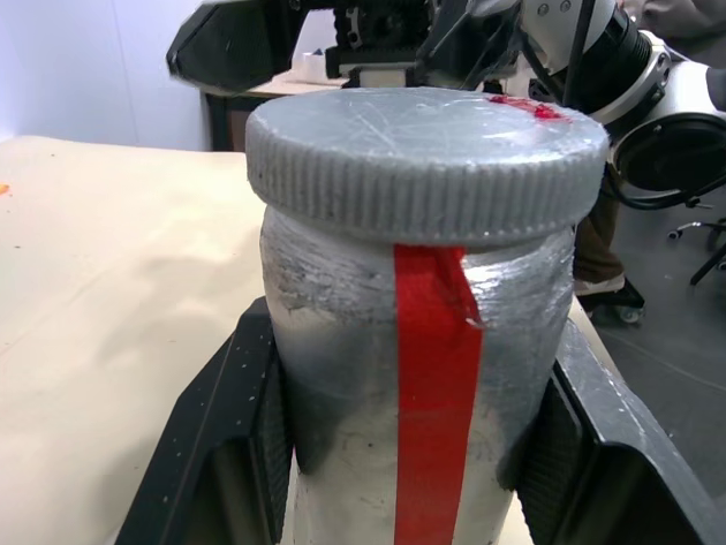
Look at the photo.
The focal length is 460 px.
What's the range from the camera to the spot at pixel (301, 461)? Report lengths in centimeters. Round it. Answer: 8 cm.
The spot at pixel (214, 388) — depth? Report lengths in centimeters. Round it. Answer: 6 cm.
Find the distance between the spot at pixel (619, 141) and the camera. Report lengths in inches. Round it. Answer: 11 in.
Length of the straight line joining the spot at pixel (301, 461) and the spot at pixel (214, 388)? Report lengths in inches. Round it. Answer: 1 in.
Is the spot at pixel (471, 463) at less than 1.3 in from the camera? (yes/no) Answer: No.
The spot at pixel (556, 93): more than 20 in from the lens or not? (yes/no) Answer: No.
